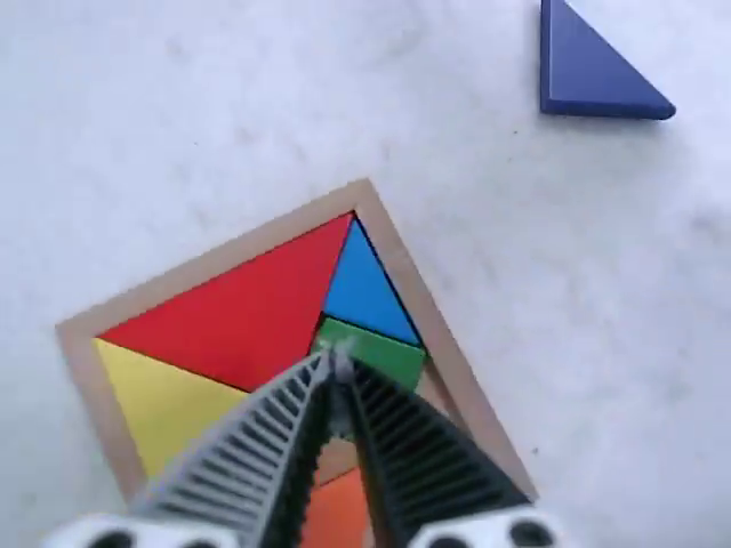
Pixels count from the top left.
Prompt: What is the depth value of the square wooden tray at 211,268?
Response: 17.4 cm

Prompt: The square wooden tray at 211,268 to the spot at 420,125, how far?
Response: 9.1 cm

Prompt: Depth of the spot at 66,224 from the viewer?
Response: 18.6 cm

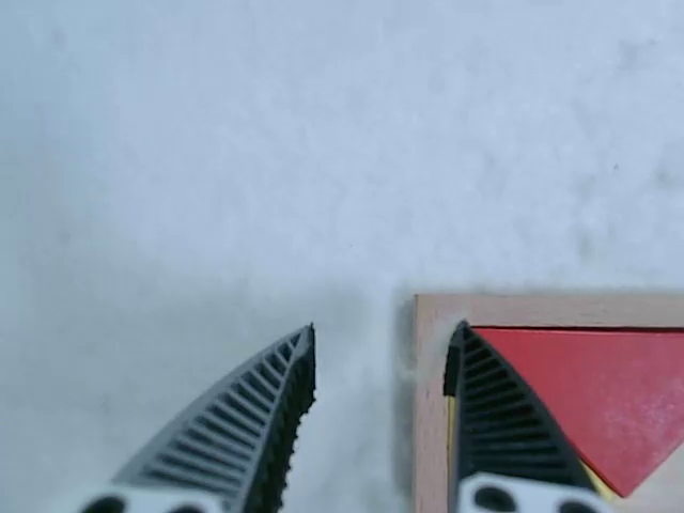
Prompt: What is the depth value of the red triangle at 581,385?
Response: 14.2 cm

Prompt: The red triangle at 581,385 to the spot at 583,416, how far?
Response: 0.9 cm

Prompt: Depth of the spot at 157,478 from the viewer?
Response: 8.1 cm

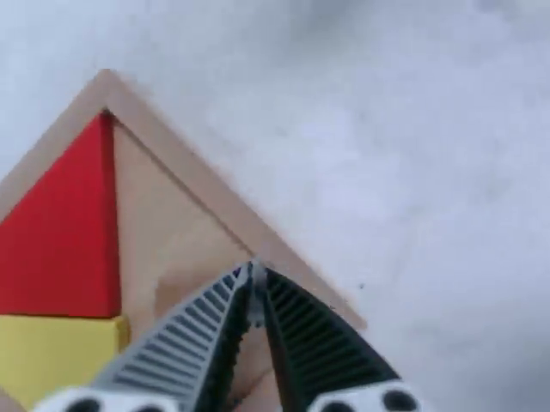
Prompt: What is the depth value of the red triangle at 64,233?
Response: 12.8 cm

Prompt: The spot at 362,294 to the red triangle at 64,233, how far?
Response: 10.1 cm

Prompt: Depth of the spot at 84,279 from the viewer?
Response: 12.9 cm

